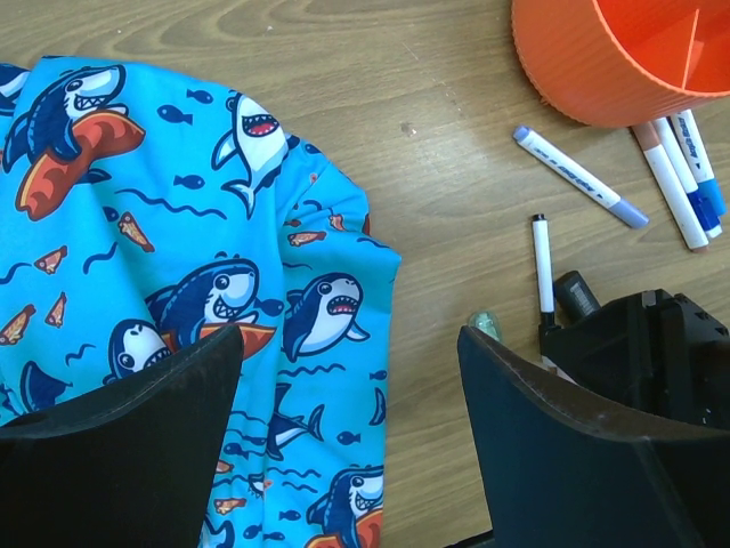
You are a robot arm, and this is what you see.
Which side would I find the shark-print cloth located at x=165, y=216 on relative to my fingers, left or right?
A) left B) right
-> A) left
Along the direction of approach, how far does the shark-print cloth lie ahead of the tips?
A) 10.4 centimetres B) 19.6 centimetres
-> A) 10.4 centimetres
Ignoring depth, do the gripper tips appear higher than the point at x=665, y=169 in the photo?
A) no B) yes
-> A) no
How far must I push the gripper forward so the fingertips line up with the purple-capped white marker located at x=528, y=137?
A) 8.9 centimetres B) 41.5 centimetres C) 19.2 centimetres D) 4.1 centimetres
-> C) 19.2 centimetres
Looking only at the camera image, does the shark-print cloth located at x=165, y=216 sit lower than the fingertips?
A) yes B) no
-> B) no
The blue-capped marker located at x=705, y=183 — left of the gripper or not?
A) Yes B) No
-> B) No
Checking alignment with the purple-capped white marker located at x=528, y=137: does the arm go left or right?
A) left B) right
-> B) right
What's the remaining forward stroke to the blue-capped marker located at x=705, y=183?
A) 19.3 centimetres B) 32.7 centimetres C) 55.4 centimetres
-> A) 19.3 centimetres
